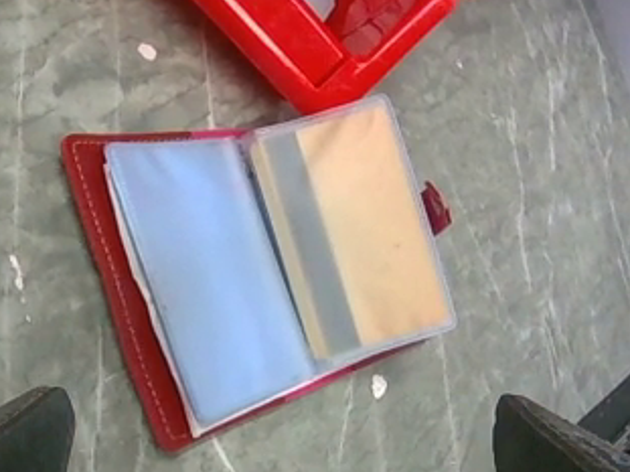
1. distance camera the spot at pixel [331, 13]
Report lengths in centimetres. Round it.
Roughly 35 centimetres.
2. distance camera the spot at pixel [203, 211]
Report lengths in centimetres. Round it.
Roughly 28 centimetres.
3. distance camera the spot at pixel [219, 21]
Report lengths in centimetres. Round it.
Roughly 29 centimetres.
